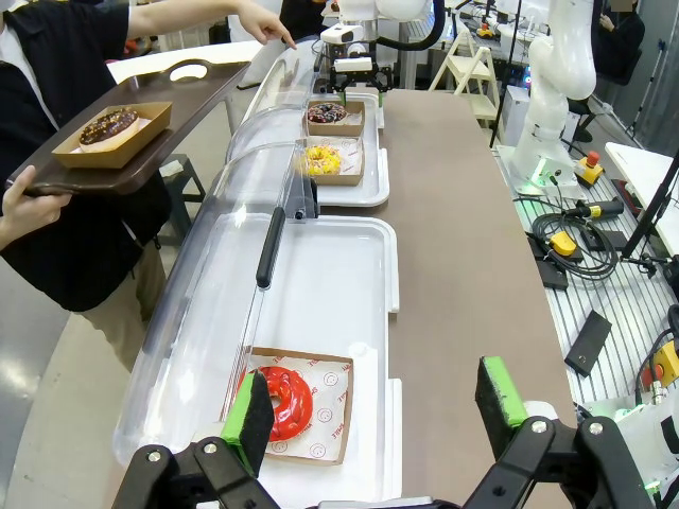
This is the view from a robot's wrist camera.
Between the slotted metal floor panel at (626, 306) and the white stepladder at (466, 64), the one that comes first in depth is the slotted metal floor panel.
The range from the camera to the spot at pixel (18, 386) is 127.6 cm.
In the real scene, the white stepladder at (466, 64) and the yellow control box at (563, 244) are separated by 142.9 cm, point to point.
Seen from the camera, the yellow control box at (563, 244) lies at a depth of 77.3 cm.
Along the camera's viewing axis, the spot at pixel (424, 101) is 98.3 cm out.
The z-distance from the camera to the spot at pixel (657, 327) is 65.2 cm.
